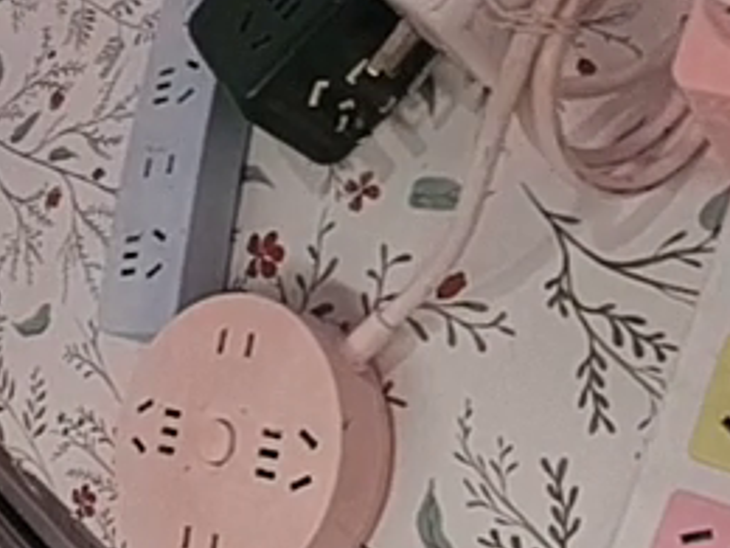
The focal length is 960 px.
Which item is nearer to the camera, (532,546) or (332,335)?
(532,546)

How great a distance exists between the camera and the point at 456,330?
1.006 ft

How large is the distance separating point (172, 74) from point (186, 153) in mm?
40

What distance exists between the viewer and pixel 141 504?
32.3 cm

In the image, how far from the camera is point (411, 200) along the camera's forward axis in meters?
0.330

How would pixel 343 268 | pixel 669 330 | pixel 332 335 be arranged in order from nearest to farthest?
pixel 669 330 → pixel 332 335 → pixel 343 268

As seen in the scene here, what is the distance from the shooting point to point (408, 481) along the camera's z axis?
11.85 inches

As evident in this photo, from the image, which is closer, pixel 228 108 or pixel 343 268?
pixel 343 268

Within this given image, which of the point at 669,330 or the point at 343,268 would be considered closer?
the point at 669,330

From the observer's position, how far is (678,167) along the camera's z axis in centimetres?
27.0

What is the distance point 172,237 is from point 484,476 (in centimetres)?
14.5

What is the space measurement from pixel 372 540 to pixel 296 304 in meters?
0.090

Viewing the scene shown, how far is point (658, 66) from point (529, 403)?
115 millimetres

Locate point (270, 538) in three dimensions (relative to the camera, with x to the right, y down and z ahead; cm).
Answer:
(-3.1, 8.1, 28.9)

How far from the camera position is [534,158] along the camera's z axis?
30.8 cm

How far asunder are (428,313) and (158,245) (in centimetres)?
10.8

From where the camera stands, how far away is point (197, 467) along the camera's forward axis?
31.2cm

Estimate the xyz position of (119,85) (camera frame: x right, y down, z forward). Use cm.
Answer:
(-11.9, -8.7, 44.2)

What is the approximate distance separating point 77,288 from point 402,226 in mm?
168

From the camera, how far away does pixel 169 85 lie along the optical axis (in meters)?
0.376

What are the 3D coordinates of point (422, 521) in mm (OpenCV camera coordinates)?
(17, 77, 294)

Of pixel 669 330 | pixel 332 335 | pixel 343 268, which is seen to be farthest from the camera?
pixel 343 268

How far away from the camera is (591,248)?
0.946 feet
